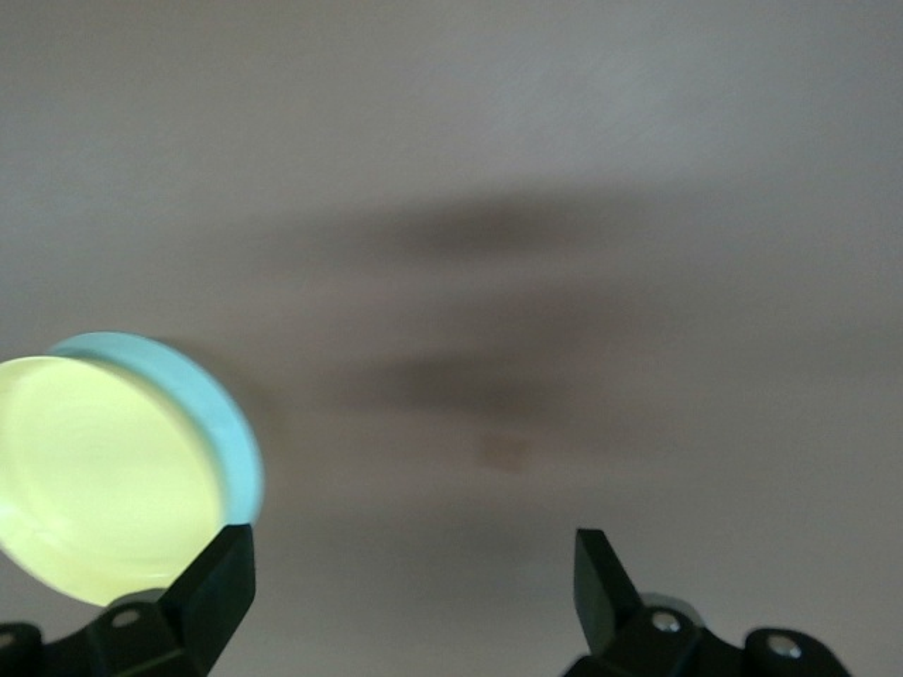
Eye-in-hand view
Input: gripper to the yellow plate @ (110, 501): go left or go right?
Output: left
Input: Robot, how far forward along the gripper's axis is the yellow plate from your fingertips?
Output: 7.9 inches
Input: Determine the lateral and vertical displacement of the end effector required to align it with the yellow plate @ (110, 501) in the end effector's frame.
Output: 8.7 inches left and 2.9 inches down
